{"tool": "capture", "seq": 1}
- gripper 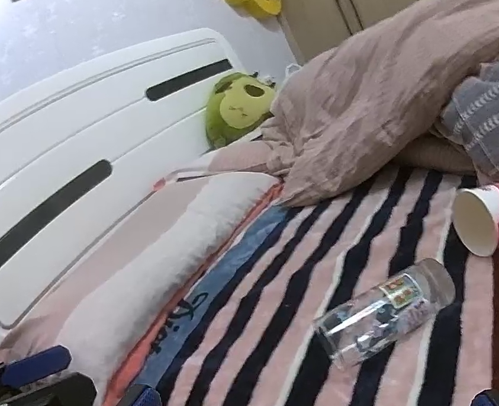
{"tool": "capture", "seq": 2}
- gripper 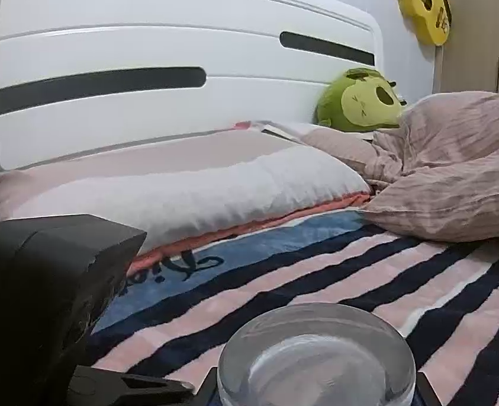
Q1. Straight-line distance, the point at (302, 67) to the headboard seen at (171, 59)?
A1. 0.455 m

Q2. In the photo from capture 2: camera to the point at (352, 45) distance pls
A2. 1.281 m

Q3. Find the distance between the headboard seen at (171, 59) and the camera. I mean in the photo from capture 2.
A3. 0.854 m

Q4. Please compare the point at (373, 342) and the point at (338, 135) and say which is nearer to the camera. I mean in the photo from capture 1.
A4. The point at (373, 342)

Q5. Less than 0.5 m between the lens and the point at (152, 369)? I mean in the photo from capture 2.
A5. Yes

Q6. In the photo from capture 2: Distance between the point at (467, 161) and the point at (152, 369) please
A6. 0.652 m

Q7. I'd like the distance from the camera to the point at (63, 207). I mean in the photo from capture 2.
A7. 0.366 m

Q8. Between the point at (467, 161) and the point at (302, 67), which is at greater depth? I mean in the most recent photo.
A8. The point at (302, 67)

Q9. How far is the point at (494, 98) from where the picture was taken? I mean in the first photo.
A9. 0.426 m

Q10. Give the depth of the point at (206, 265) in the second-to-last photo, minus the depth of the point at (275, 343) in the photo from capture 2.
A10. 0.566 m

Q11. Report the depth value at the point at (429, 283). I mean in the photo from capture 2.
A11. 0.390 m

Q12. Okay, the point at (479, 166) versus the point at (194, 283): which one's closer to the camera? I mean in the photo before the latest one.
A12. The point at (479, 166)

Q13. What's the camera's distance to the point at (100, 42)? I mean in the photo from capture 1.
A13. 1.239 m

